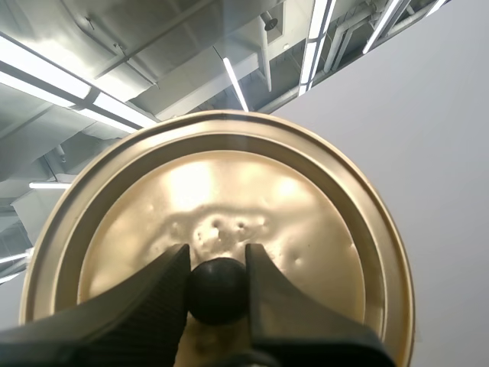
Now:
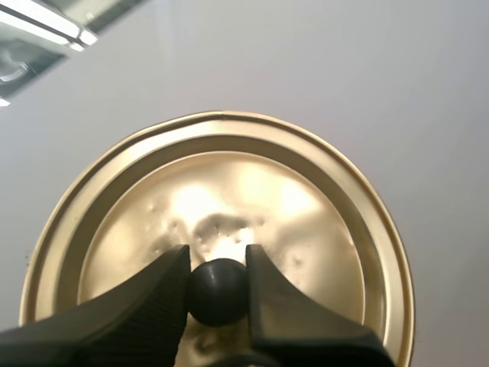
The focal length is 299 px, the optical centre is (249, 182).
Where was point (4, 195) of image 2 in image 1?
hidden
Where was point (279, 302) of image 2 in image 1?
on the gripper
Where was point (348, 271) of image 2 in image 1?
moved
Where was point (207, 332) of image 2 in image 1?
moved
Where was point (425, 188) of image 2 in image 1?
out of view
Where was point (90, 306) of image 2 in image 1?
on the gripper
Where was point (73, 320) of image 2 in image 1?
on the gripper
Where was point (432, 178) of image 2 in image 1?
out of view
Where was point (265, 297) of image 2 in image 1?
on the gripper
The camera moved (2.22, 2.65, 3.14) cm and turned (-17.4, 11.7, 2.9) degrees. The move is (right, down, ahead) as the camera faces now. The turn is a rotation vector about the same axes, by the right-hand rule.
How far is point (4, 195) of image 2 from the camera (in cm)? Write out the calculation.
Same point in image 1: hidden, so can't triangulate
Estimated depth ≈ 26.1 cm
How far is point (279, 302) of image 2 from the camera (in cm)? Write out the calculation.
Same point in image 1: it moves with the camera, so can't triangulate
Estimated depth ≈ 7.3 cm
